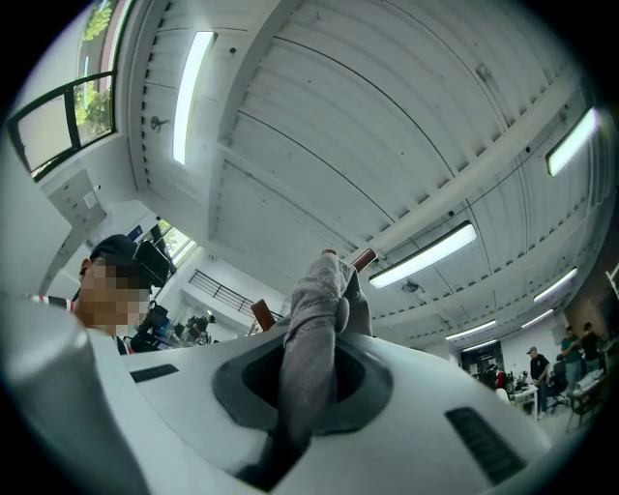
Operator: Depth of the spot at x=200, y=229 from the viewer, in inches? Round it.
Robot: 85
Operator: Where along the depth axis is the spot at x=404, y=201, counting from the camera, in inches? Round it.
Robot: 46
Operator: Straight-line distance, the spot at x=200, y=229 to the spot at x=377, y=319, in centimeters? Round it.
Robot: 390
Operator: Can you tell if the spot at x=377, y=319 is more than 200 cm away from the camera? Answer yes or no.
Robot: yes
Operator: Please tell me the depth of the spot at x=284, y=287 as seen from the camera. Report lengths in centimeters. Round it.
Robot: 252
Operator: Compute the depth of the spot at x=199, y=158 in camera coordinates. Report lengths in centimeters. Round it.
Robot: 127
